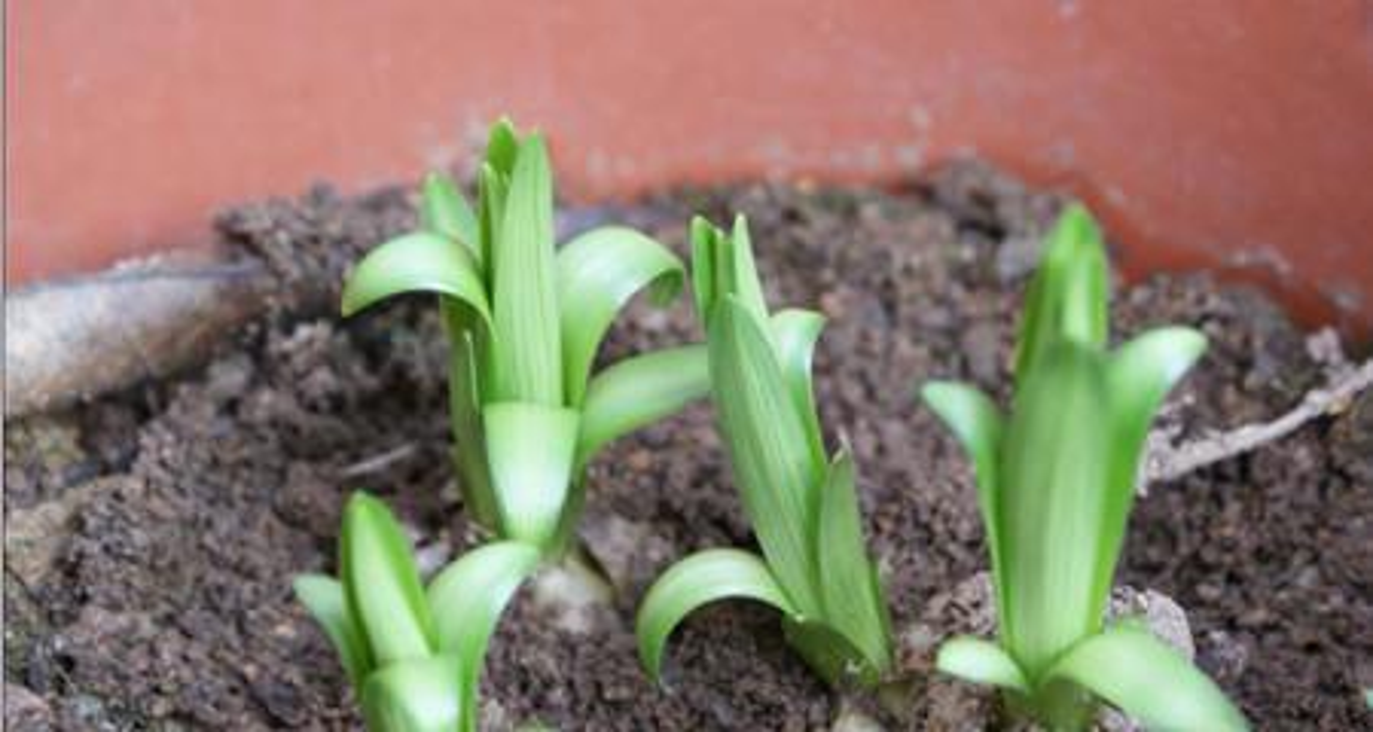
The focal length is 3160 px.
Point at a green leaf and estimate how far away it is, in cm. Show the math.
Pixel: (1054, 504)
Opposite edges: (1035, 678), (1066, 343)
Apparent size = √((1066 − 1035)² + (678 − 343)²) = 336 px
True size ≈ 5.4 cm
Depth = focal length × true size / apparent size = 3160 × 5.4 / 336 = 50.8 cm
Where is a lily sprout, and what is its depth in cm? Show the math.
Pixel: (773, 483)
Opposite edges: (736, 221), (834, 684)
Apparent size = √((834 − 736)² + (684 − 221)²) = 473 px
True size ≈ 8.3 cm
Depth = focal length × true size / apparent size = 3160 × 8.3 / 473 = 55.5 cm
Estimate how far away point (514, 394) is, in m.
0.580
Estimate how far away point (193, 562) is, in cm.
62.0
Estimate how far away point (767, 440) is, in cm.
55.0
